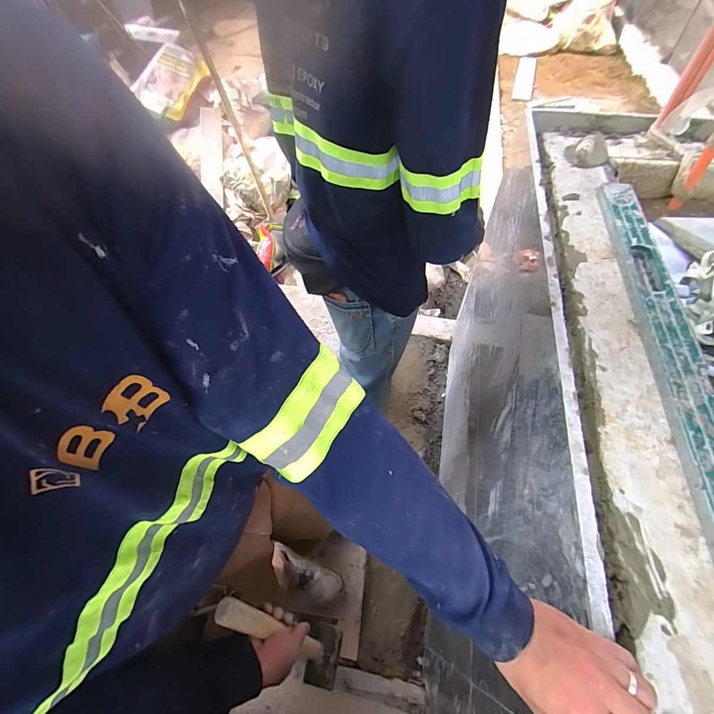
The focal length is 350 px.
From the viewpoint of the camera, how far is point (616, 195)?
27.34 inches

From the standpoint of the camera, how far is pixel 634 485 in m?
0.410

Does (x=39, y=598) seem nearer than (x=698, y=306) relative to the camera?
Yes

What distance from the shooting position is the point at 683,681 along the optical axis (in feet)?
1.025

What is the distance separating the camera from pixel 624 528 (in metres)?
0.383

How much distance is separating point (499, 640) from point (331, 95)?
0.580 meters

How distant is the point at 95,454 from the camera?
0.638ft

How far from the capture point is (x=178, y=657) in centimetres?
37.6

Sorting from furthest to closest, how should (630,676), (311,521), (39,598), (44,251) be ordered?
(311,521), (630,676), (39,598), (44,251)

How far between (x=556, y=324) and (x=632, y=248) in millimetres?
265

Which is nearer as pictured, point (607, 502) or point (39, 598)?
point (39, 598)

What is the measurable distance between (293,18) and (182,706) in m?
0.714

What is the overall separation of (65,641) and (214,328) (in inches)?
9.52

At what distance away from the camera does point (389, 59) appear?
33.5cm

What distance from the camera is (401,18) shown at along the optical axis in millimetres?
284

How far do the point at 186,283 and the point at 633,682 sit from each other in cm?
43.4

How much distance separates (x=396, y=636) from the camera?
3.436 feet

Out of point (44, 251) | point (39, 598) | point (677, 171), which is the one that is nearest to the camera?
point (44, 251)

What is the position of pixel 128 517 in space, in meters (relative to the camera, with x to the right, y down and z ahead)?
(-0.165, 0.116, 0.250)

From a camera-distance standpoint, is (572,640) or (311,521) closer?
(572,640)

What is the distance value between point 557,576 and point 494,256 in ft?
5.818

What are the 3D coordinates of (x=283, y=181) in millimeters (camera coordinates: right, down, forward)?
(-391, -939, 1854)

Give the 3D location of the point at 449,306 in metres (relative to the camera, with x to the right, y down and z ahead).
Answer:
(0.526, -0.289, 1.979)
